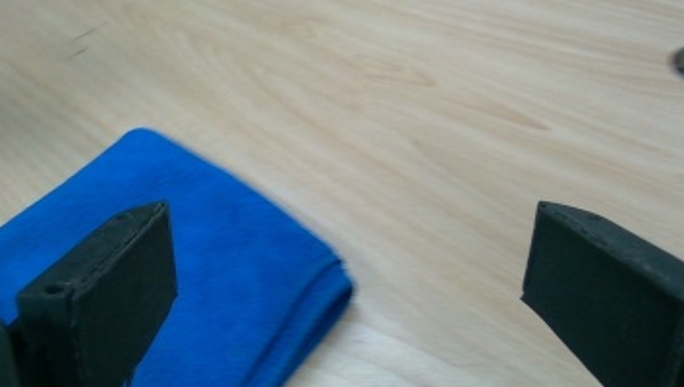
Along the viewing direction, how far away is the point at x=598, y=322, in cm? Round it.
roughly 8 cm

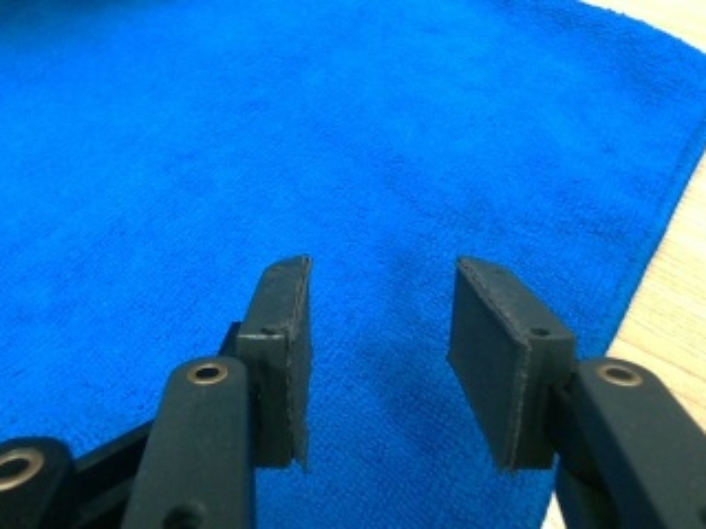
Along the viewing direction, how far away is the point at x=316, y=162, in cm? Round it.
roughly 17 cm

